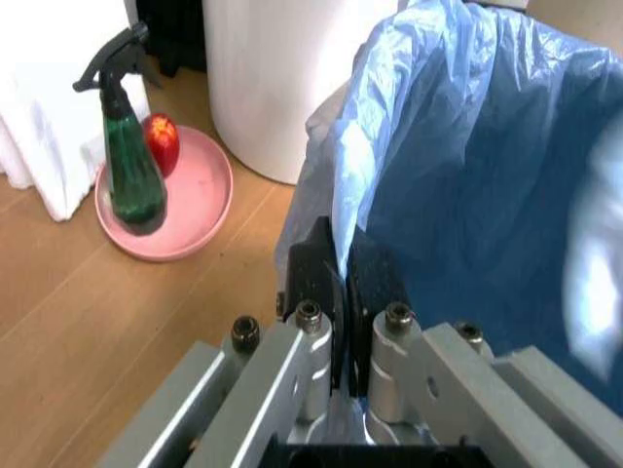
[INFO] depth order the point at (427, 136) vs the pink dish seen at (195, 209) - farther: the pink dish seen at (195, 209)
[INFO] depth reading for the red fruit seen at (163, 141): 50.2 cm
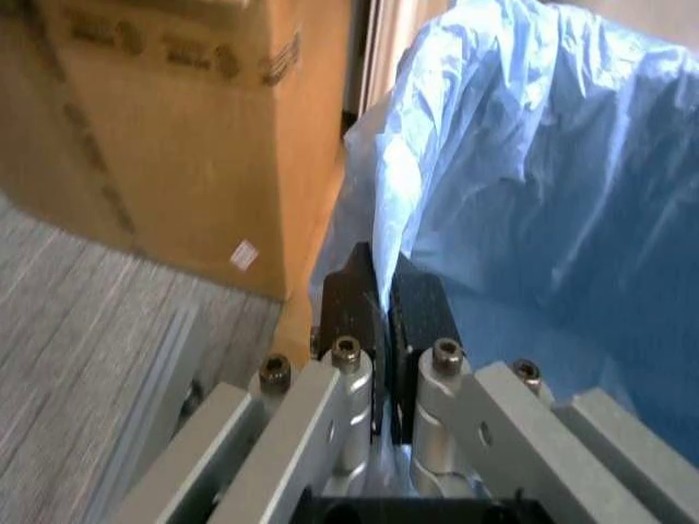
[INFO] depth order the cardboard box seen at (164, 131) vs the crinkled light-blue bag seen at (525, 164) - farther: the cardboard box
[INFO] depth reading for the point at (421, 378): 8.7 cm
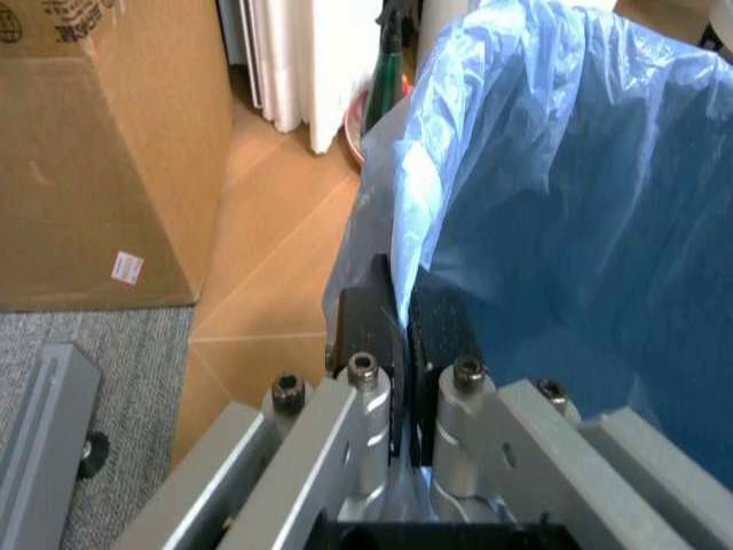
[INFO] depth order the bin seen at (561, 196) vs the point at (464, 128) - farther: the bin seen at (561, 196)
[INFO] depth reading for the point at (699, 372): 20.4 cm
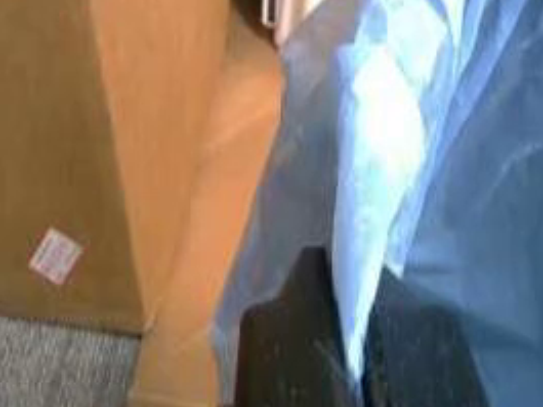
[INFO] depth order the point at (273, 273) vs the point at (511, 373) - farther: the point at (511, 373)
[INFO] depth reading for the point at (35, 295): 55.3 cm
